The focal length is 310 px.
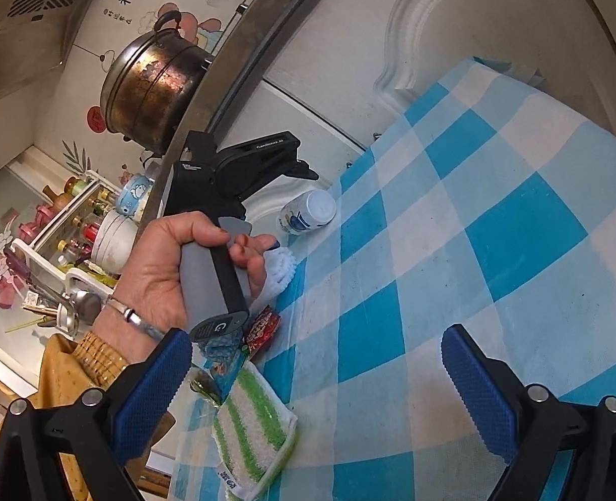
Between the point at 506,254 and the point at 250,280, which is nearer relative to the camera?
the point at 506,254

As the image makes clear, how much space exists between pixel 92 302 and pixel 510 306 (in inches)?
32.30

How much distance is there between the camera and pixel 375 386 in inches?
6.38

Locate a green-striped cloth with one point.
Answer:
(252, 419)

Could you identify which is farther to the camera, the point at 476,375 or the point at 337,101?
the point at 337,101

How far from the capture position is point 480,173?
6.80 inches

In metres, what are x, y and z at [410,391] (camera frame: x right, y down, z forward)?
(0.051, 0.072, 0.141)

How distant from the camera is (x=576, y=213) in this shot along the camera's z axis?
0.101 meters

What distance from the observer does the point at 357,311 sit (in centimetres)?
21.6

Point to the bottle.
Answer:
(310, 214)

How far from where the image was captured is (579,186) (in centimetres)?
10.3

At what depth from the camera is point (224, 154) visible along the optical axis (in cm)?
24.8

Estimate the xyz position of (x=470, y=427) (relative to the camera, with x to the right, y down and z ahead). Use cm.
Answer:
(6.7, 7.5, 10.1)

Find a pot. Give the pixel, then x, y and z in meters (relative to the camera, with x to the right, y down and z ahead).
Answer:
(151, 86), at (-0.296, -0.304, 0.470)

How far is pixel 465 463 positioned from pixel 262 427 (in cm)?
14.2

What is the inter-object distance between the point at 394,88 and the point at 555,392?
339mm

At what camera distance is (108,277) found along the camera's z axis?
0.645m

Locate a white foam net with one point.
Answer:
(285, 262)

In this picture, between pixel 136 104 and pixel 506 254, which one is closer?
pixel 506 254

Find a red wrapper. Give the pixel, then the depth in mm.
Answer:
[262,325], 304 mm

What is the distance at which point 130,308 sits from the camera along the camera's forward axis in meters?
0.190

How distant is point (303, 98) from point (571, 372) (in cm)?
35.6
